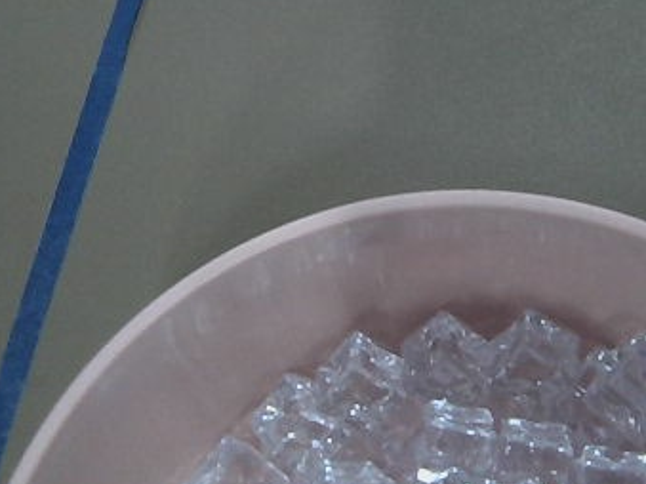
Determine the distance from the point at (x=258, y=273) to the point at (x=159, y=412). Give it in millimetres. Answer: 48 mm
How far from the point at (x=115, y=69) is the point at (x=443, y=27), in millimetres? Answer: 112 mm
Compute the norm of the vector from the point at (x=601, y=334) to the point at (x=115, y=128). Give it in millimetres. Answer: 173 mm
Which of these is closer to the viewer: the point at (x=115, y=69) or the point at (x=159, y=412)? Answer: The point at (x=159, y=412)
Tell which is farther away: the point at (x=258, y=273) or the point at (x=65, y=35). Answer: The point at (x=65, y=35)
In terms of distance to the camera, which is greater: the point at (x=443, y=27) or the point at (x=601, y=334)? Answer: The point at (x=443, y=27)
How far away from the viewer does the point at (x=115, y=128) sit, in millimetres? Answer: 302 mm
